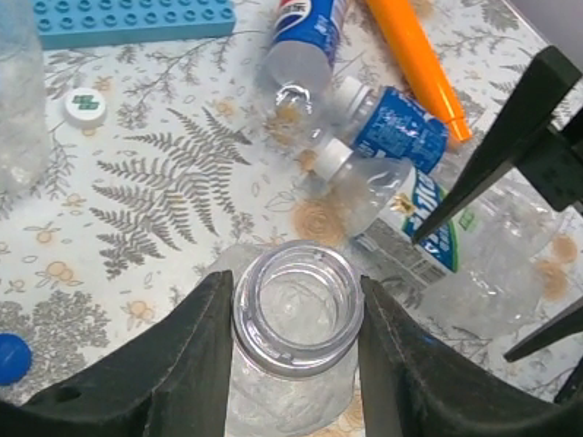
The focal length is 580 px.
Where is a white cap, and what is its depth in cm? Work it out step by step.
Position in the image: (85, 105)
Edge pixels: (65, 108), (105, 108)
Size in the image = 105 - 65 = 40 px
Physical size ~ 2.8 cm
Depth = focal length * physical size / size in the image = 580 * 2.8 / 40 = 40.6 cm
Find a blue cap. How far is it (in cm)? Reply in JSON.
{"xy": [3, 355], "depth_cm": 34.1}
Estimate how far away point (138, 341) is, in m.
0.098
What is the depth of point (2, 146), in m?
0.335
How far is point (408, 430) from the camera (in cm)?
7.6
